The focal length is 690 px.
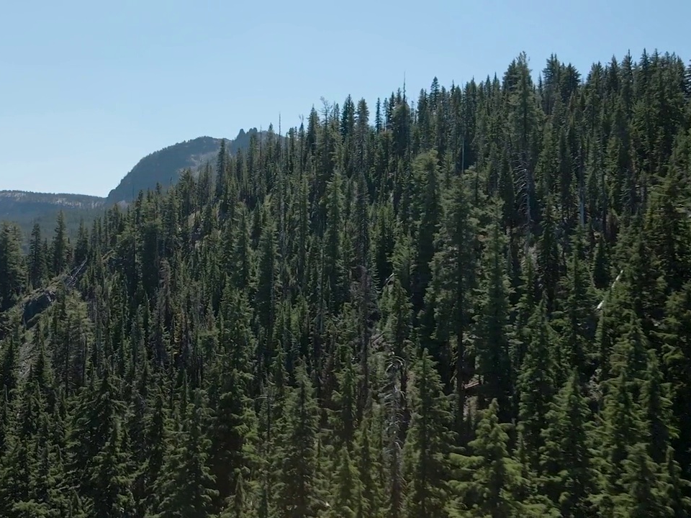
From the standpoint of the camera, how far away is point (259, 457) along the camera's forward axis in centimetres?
5273

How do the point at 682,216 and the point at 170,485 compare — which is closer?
the point at 170,485

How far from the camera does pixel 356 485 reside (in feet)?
132

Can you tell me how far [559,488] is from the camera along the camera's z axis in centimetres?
4183

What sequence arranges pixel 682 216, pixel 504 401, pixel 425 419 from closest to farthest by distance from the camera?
1. pixel 425 419
2. pixel 504 401
3. pixel 682 216

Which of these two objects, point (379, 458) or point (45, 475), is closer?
point (379, 458)

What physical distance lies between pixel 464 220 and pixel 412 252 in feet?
77.8

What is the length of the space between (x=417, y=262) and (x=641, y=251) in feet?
80.2

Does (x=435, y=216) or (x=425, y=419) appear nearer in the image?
(x=425, y=419)

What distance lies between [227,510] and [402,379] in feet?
63.9

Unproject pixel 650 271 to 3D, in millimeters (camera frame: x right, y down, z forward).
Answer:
(25496, 1057, 57502)

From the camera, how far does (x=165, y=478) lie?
5298 centimetres

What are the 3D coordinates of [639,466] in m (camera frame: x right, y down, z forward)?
(16.26, 11.48, 38.01)

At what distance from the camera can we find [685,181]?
7927cm

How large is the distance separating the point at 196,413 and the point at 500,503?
2413 centimetres

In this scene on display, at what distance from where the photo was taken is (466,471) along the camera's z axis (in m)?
41.8

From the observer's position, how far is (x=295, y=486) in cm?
4625

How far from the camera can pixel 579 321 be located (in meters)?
58.7

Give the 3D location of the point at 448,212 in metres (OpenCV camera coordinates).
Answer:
(8.00, -3.59, 53.27)

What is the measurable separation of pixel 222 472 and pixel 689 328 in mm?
37437

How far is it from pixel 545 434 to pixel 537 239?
39.8 m

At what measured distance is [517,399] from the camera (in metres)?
53.4

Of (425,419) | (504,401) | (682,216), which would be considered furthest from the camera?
(682,216)
